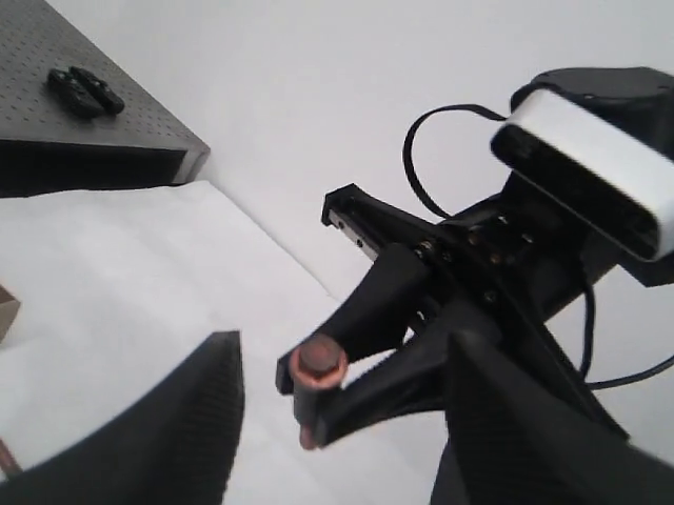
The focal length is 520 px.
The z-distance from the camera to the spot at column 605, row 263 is 20.8 centimeters.
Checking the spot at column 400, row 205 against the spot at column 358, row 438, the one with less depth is the spot at column 358, row 438.
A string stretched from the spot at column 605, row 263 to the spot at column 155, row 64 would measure 92.4 centimeters.
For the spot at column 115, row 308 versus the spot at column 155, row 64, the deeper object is the spot at column 155, row 64.
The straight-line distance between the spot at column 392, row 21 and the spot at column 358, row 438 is 58.4 centimeters.
